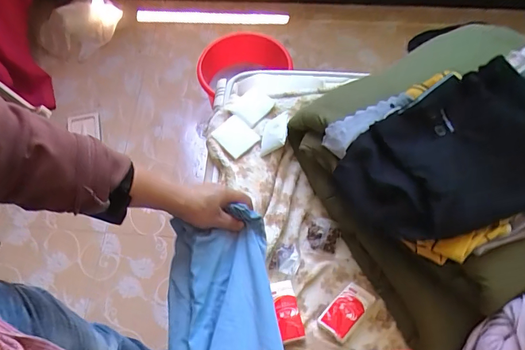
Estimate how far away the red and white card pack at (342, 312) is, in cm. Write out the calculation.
Edges: (363, 288), (329, 332)
True size ≈ 9.8 cm
Size in the image = √((363 - 329)² + (332 - 288)²) = 56 px
Focal length ≈ 390 px
Depth = focal length × true size / size in the image = 390 × 9.8 / 56 = 68.3 cm
